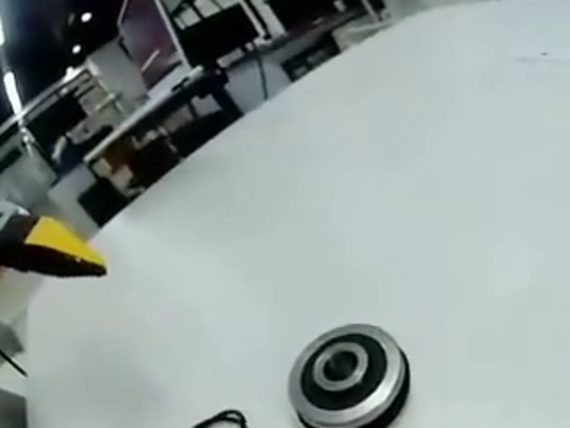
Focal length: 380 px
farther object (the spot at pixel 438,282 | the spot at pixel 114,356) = spot at pixel 114,356
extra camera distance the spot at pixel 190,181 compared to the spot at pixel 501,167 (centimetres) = 27
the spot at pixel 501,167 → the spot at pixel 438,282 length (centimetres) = 10
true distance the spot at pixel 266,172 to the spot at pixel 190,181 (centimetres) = 15
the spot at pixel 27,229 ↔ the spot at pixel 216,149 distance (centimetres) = 40
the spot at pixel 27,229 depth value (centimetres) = 16
